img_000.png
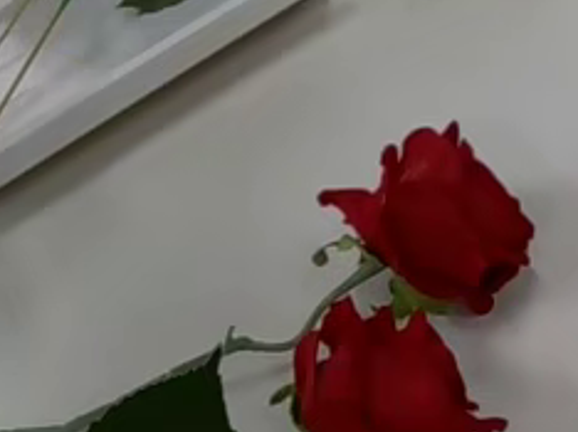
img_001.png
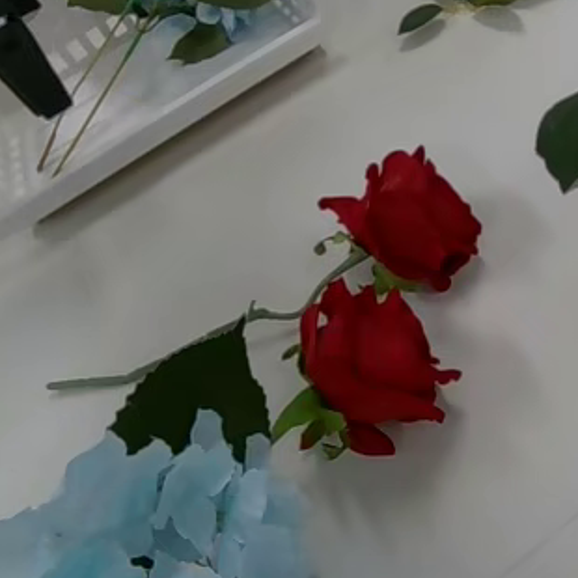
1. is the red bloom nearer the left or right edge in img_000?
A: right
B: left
A
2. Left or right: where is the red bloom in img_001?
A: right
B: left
A
